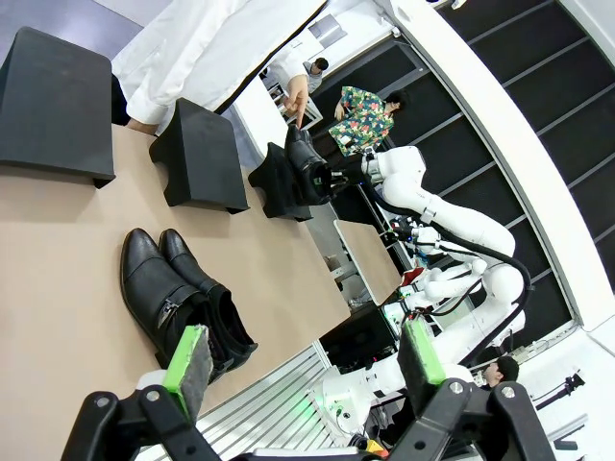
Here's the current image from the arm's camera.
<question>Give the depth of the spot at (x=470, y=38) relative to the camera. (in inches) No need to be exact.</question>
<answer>The depth of the spot at (x=470, y=38) is 149 inches.</answer>
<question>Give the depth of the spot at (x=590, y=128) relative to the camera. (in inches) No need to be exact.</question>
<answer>The depth of the spot at (x=590, y=128) is 123 inches.</answer>
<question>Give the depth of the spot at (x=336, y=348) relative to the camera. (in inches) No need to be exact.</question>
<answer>The depth of the spot at (x=336, y=348) is 87 inches.</answer>
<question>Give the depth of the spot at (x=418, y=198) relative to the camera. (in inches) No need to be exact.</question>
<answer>The depth of the spot at (x=418, y=198) is 36 inches.</answer>
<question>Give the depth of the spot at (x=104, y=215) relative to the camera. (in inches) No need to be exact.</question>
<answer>The depth of the spot at (x=104, y=215) is 20 inches.</answer>
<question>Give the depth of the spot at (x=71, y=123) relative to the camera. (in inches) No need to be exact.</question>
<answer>The depth of the spot at (x=71, y=123) is 17 inches.</answer>
